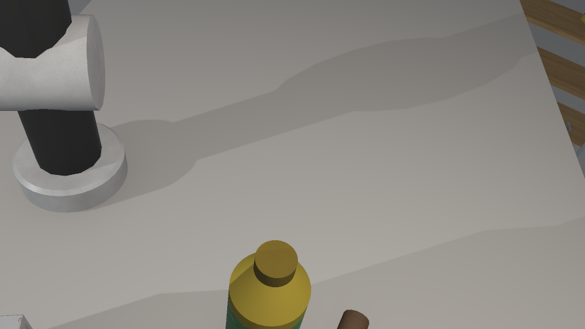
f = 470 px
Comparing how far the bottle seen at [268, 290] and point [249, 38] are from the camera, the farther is point [249, 38].
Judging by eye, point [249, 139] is 58.8 cm from the camera.
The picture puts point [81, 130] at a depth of 44.4 cm.
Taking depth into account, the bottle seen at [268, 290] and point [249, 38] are 49.4 cm apart.
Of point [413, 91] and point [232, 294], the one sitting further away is point [413, 91].
